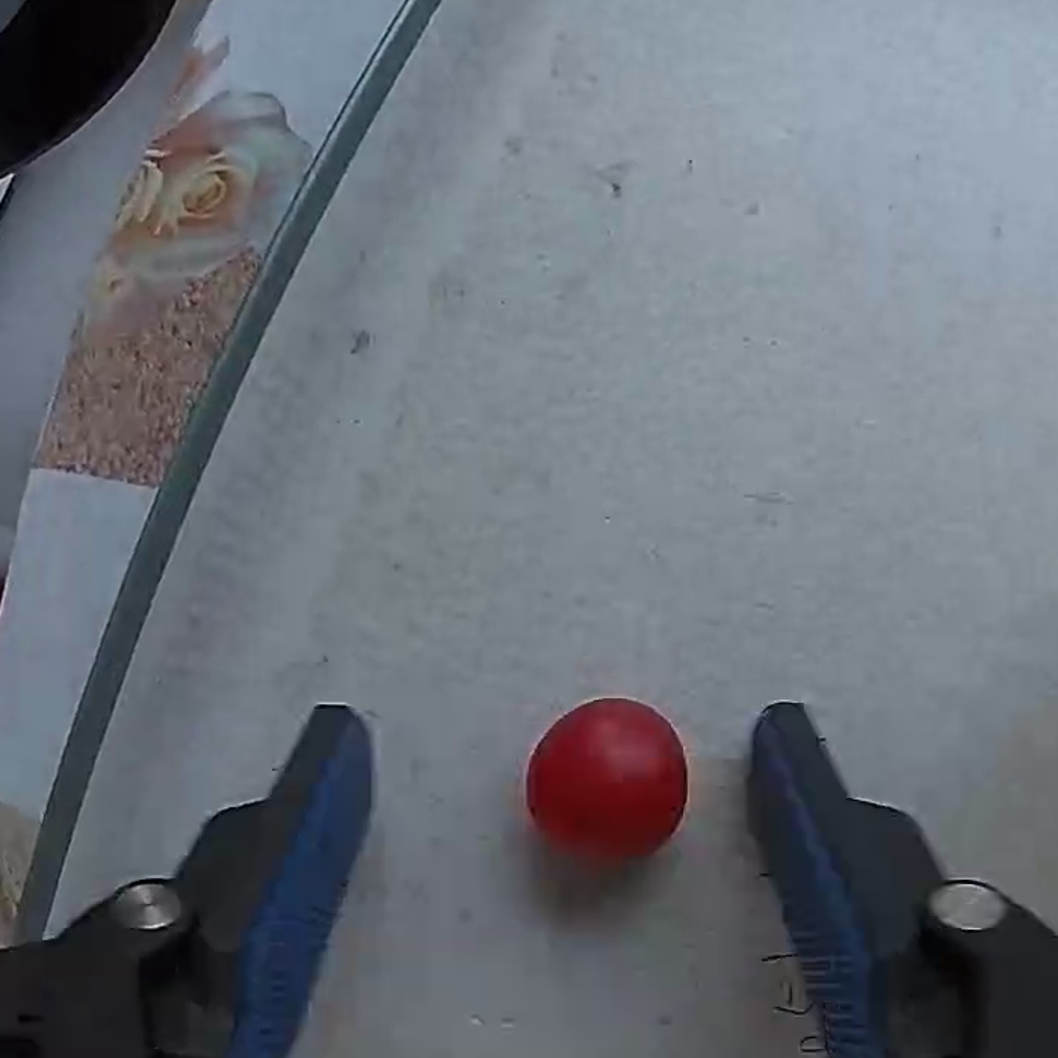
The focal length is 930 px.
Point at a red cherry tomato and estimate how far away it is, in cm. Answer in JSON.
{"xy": [605, 779], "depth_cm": 10.9}
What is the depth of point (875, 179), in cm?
14.6
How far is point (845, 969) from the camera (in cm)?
7.2
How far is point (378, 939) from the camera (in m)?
0.126
